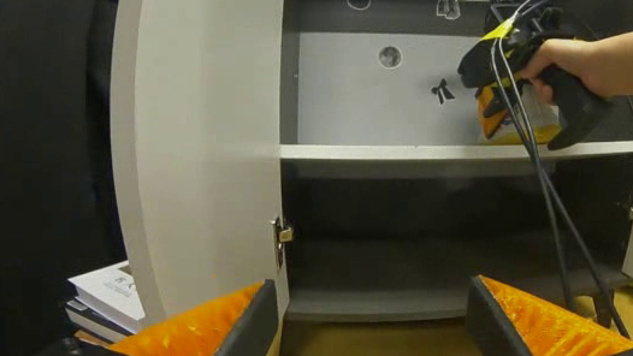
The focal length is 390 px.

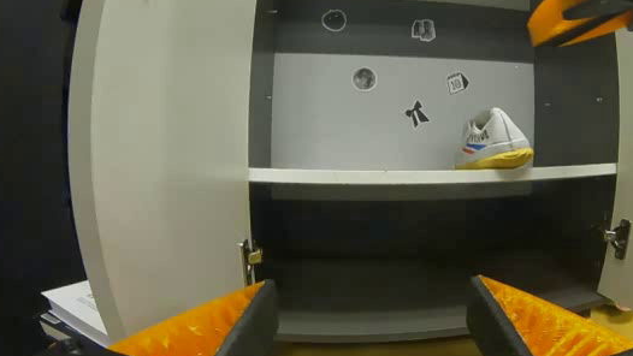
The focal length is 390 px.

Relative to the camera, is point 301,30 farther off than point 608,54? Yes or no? Yes.
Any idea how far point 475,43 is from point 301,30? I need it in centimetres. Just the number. 31.7
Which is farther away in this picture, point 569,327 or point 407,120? point 407,120
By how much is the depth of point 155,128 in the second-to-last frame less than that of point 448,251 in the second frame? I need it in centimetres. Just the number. 46.5
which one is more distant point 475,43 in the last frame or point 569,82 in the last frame point 475,43 in the last frame
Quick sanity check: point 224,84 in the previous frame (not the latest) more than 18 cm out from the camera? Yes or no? Yes.
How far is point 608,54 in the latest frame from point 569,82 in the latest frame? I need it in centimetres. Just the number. 11.1
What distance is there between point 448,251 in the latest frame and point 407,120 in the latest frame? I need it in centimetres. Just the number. 27.0
